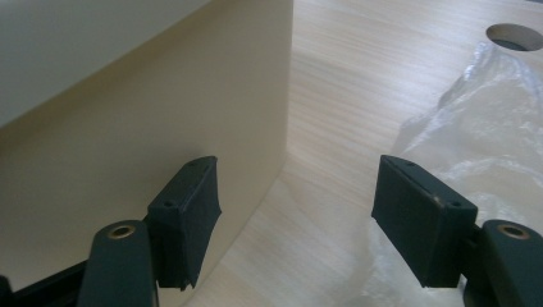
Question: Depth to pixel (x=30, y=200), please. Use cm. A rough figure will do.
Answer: 6 centimeters

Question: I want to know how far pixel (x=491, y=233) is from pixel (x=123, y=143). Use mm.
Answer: 89 millimeters

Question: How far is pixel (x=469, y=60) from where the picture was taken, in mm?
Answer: 254 millimeters

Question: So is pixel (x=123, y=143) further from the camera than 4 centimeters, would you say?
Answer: yes

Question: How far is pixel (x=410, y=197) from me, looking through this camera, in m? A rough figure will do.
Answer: 0.08 meters

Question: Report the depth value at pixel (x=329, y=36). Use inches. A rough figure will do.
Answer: 11 inches

